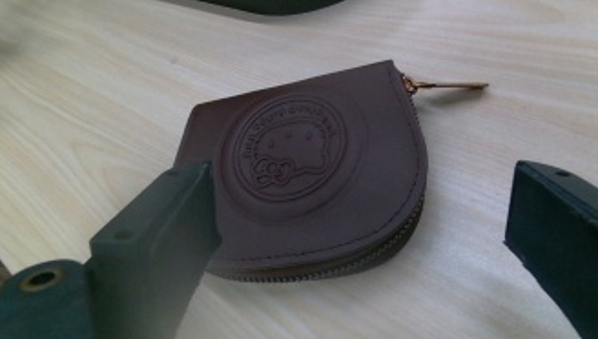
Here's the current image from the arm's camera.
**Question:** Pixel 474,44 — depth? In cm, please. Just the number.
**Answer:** 18.2

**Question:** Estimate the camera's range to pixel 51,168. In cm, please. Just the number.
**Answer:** 25.3

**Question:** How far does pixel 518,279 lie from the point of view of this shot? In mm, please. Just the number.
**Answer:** 132

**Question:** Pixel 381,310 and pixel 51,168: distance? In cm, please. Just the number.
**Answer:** 21.8

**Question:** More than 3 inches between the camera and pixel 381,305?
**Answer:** Yes

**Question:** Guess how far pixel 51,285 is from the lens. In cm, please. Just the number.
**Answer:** 6.4

